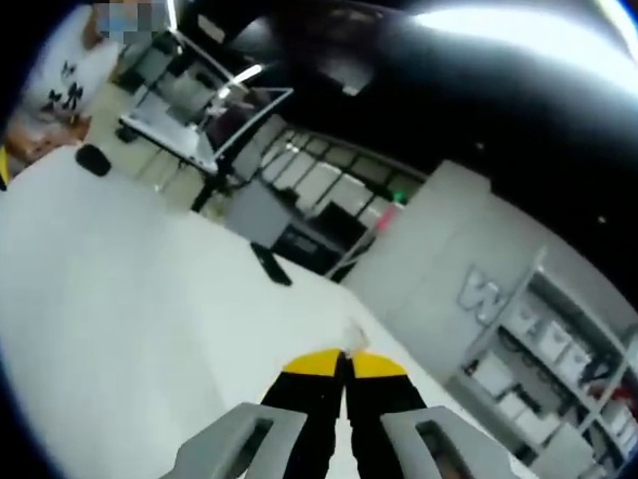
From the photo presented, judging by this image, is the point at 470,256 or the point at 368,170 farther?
the point at 368,170

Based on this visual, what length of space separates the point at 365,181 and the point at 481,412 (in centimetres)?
397.6

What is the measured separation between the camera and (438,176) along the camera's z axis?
8.704 feet

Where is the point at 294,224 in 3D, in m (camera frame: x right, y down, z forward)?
(-0.239, -0.140, 2.195)

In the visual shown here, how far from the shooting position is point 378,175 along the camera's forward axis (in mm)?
3980

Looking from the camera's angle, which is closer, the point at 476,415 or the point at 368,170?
the point at 476,415

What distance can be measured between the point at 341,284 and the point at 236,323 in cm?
257.7

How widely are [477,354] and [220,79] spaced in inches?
258.12

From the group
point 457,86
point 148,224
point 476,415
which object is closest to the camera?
point 148,224

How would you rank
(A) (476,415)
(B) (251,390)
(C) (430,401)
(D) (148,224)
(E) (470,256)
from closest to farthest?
(B) (251,390) < (D) (148,224) < (C) (430,401) < (A) (476,415) < (E) (470,256)

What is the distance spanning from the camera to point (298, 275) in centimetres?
74.2

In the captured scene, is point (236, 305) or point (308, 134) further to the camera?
point (308, 134)

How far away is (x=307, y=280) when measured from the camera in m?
0.762

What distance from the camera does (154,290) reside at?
0.242 m

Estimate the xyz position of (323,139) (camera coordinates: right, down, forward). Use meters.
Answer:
(0.072, -2.392, 5.110)

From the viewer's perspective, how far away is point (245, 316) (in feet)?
1.168

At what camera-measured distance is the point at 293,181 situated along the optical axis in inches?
193.89

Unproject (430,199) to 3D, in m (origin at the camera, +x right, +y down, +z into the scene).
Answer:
(1.390, -0.506, 2.607)

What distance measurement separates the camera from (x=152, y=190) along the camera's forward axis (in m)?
0.439

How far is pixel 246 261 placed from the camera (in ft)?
1.785

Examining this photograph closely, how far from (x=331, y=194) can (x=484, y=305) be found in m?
3.262

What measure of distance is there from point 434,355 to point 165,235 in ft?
8.355

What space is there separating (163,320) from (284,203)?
232.4 cm
